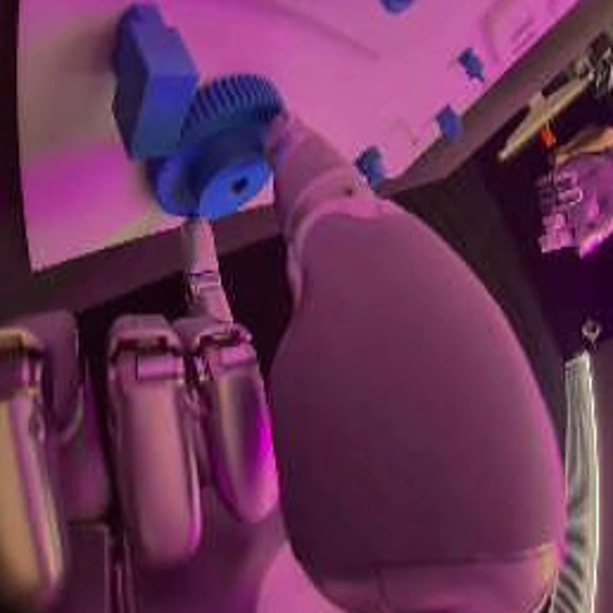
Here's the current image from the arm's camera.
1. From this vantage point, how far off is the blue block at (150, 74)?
I'd say 0.050 m.
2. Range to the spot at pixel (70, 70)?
Maybe 0.056 m.
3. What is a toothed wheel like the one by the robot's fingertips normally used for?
transmitting rotation
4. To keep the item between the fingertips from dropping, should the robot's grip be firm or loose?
firm
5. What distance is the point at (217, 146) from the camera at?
It's 0.102 m away.
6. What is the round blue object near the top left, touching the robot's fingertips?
a blue gear
